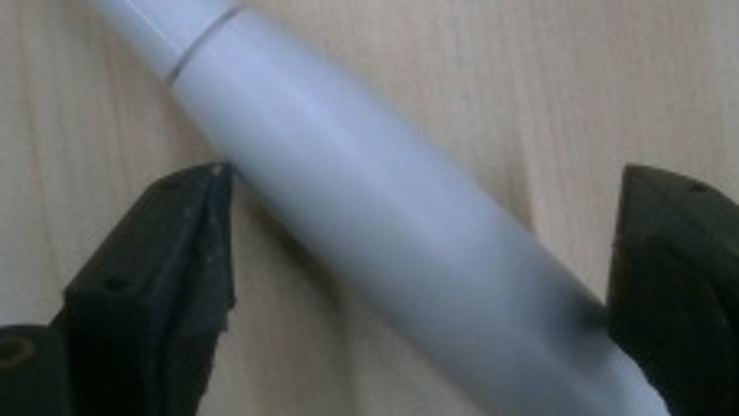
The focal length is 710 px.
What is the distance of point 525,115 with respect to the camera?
0.13 meters

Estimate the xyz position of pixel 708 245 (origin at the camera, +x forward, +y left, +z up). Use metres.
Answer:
(0.077, -0.036, -0.004)

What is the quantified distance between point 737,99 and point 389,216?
83 millimetres

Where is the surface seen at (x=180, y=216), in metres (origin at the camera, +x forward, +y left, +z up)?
(0.078, 0.021, -0.001)

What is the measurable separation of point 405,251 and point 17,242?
6.2 centimetres

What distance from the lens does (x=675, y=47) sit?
0.440ft

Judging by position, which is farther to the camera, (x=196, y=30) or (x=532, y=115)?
(x=532, y=115)

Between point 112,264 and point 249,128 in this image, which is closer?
point 112,264

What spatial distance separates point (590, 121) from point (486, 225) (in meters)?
0.05

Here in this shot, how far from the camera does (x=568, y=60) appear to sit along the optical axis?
13.0cm

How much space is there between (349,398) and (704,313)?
0.221ft

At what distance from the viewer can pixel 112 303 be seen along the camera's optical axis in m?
0.06

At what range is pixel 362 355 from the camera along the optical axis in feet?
0.41

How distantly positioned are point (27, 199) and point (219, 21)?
0.04 meters

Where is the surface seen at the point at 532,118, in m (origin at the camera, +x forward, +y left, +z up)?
(0.129, -0.030, 0.016)

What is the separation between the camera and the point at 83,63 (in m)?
0.11

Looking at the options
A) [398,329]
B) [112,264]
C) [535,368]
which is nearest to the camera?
[112,264]

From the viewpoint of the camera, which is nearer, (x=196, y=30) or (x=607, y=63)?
(x=196, y=30)

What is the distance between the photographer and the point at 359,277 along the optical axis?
114 millimetres

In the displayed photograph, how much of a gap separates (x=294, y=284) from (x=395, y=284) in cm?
2.0

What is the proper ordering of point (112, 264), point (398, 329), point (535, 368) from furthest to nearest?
1. point (398, 329)
2. point (535, 368)
3. point (112, 264)

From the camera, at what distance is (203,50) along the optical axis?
10.7 cm

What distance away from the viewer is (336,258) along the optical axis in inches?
4.49
